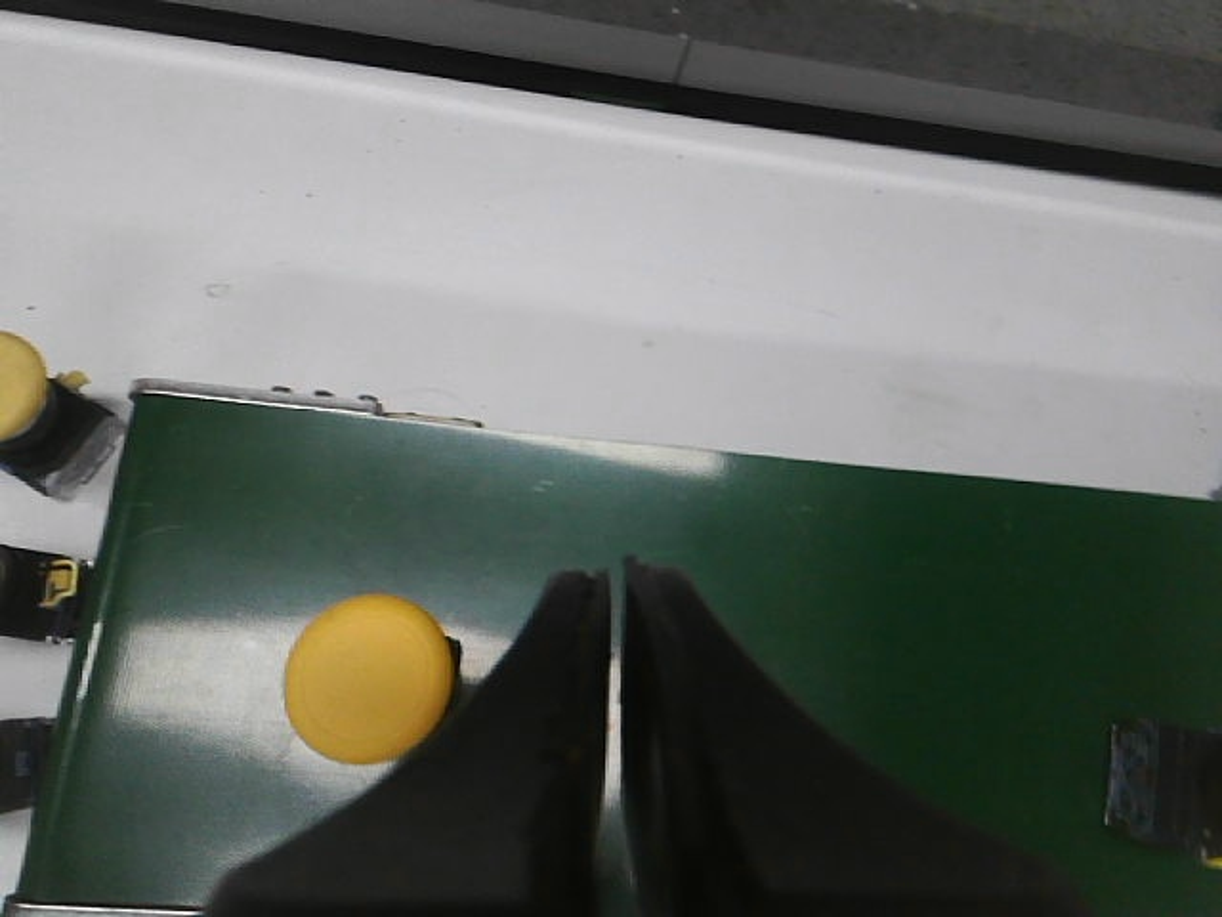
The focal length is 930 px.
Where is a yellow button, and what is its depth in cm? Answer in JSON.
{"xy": [23, 371], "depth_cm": 28.8}
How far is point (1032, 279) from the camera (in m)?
0.434
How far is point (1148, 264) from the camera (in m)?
0.445
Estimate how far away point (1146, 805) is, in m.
0.295
